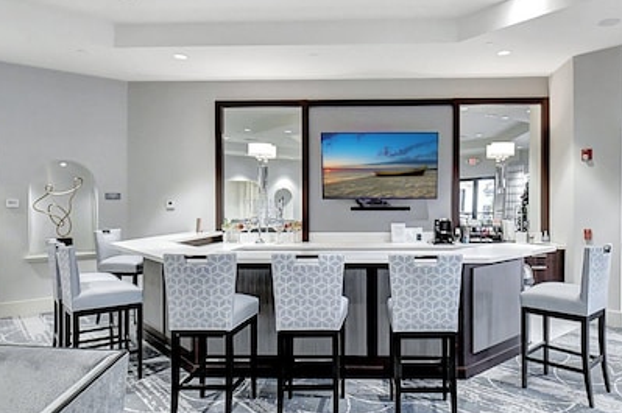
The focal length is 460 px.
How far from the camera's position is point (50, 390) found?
77.8 inches

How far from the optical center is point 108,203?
6.48 meters

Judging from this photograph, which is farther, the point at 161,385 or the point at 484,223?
the point at 484,223

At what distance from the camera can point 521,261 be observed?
3.67 m

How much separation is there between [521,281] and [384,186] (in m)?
2.54

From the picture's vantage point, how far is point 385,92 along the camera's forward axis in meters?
5.90

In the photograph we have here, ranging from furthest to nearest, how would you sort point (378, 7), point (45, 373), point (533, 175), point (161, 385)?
point (533, 175) → point (378, 7) → point (161, 385) → point (45, 373)

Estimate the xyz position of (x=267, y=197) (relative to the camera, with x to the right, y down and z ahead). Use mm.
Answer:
(-553, -130, 6389)

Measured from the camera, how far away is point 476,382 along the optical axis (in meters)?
3.28

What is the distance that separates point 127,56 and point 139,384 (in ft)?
11.7

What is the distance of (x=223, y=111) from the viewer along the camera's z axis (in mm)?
6389

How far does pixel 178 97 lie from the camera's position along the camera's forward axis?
6489 mm

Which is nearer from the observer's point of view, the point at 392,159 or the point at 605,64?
the point at 605,64

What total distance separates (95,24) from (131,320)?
3.18 m

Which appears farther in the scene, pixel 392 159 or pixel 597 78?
pixel 392 159

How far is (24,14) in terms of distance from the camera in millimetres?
4811

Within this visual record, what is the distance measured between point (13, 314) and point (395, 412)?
16.8 feet

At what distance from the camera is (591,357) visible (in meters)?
3.05

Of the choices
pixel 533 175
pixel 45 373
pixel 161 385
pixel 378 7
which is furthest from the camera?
pixel 533 175

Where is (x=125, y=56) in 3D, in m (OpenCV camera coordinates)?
(-2.02, -1.67, 5.45)

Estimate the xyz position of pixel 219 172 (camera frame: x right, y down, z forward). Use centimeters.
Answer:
(-119, -47, 643)

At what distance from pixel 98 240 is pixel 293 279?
3.42 m

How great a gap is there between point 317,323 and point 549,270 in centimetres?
347
